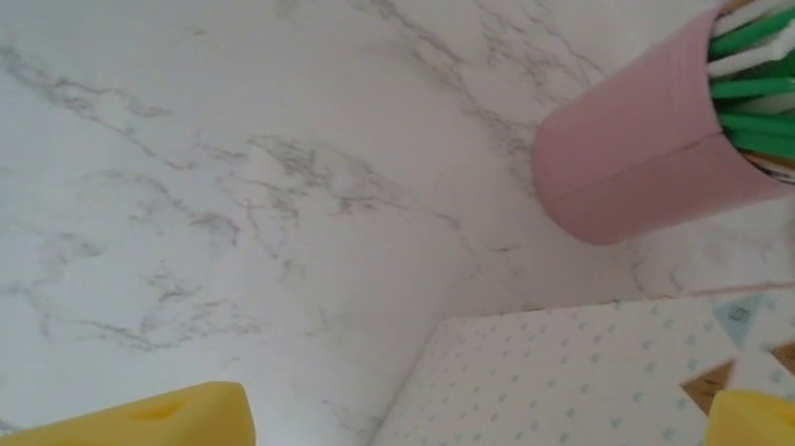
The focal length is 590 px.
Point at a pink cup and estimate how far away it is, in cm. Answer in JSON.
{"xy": [643, 163], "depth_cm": 31.1}
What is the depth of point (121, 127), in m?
0.303
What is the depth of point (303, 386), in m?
0.319
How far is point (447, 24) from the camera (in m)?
0.395
